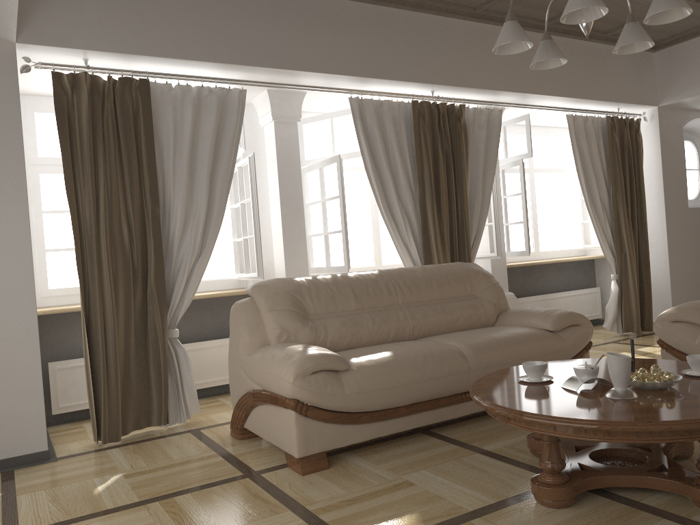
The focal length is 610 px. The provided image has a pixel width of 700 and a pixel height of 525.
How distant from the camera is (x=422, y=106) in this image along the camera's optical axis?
4839mm

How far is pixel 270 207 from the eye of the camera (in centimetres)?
483

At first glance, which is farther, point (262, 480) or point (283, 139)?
point (283, 139)

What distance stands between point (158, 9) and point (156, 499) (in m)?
2.81

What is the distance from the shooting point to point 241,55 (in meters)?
3.97

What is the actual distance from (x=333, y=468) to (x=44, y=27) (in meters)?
2.86

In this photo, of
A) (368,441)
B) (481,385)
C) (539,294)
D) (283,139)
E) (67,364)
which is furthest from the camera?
(539,294)

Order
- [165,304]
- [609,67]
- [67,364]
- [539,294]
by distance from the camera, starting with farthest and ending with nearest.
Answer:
[539,294], [609,67], [67,364], [165,304]

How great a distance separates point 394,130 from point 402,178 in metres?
0.38

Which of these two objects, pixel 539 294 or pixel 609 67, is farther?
pixel 539 294

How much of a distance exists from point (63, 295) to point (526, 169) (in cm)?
478

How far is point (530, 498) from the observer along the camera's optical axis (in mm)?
2364

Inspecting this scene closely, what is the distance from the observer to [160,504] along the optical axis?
8.51 feet

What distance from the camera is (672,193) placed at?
6312 mm

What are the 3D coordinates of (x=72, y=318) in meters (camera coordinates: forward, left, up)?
(4.24, 1.94, -0.39)

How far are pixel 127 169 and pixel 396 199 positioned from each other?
202 centimetres

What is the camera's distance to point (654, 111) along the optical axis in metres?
6.27

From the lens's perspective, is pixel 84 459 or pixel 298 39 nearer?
pixel 84 459

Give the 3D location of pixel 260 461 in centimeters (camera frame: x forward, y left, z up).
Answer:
(305, 45, -100)

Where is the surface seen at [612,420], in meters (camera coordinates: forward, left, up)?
(1.99, -0.86, -0.52)

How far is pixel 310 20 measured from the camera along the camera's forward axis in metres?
4.24

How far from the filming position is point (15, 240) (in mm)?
3288

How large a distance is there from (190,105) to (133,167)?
23.0 inches
